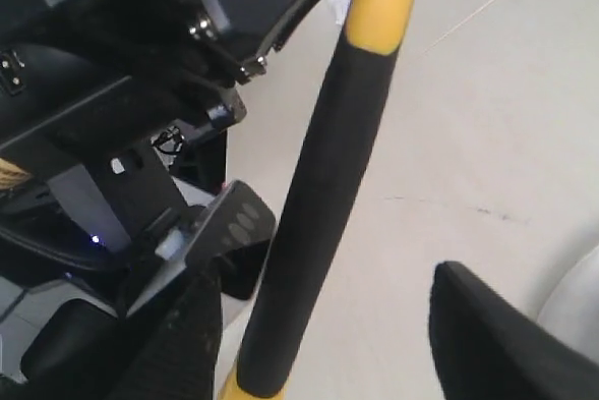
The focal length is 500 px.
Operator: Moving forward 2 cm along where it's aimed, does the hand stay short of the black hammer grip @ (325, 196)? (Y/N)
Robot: N
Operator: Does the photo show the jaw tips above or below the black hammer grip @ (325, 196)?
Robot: below
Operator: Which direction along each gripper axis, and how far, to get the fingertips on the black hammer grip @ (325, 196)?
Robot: left: 0.1 cm, then up: 2.2 cm, then forward: 0.9 cm
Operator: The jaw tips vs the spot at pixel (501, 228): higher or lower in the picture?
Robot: lower
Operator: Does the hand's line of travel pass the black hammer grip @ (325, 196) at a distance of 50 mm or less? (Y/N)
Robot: Y
